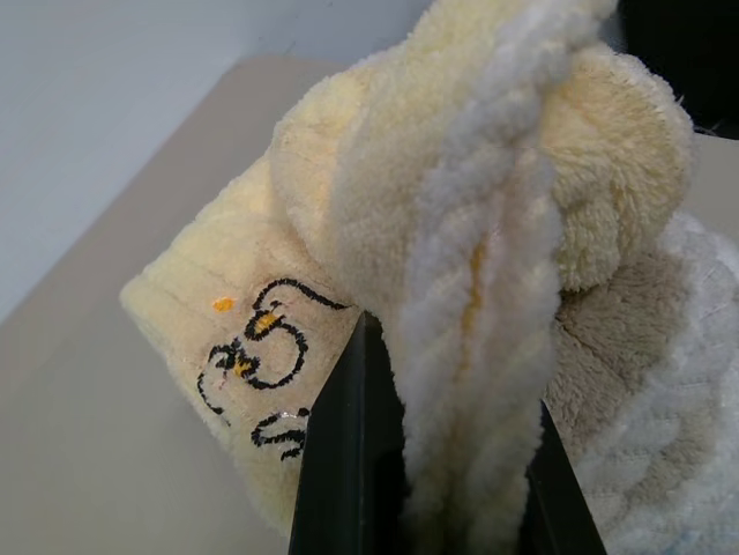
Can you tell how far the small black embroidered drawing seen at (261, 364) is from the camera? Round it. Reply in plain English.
The z-distance from the camera to the small black embroidered drawing seen at (261, 364) is 10 centimetres.
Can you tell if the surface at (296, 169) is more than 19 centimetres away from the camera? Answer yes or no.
no
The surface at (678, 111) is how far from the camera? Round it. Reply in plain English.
The distance between the lens and the surface at (678, 111) is 7 centimetres.
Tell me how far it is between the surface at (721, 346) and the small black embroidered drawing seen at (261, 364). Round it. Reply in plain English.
The vector from the surface at (721, 346) to the small black embroidered drawing seen at (261, 364) has a length of 10 centimetres.
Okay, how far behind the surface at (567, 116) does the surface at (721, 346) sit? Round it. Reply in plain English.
The distance from the camera to the surface at (721, 346) minus the distance to the surface at (567, 116) comes out to 3 centimetres.
